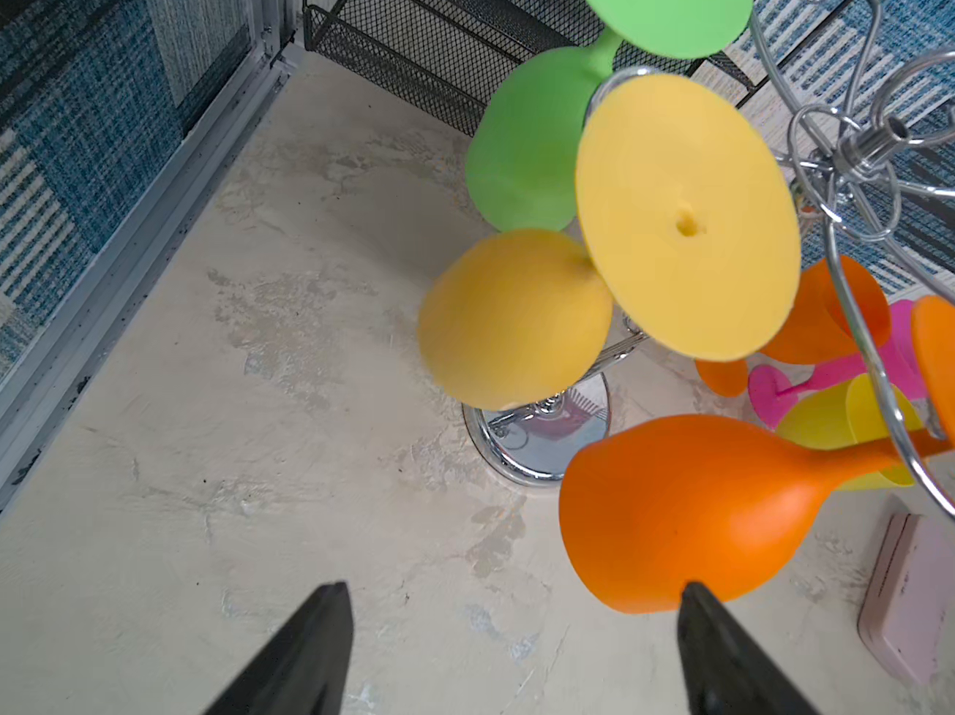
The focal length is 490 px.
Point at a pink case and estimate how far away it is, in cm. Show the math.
Location: (915, 566)
Endpoints: (890, 672), (927, 520)
Apparent size = sqrt((927 - 890)^2 + (672 - 520)^2) = 156 px
True size: about 16.3 cm
Distance = focal length * true size / apparent size = 490 * 16.3 / 156 = 51.2 cm
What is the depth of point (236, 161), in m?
0.45
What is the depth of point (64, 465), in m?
0.33
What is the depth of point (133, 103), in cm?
39.5
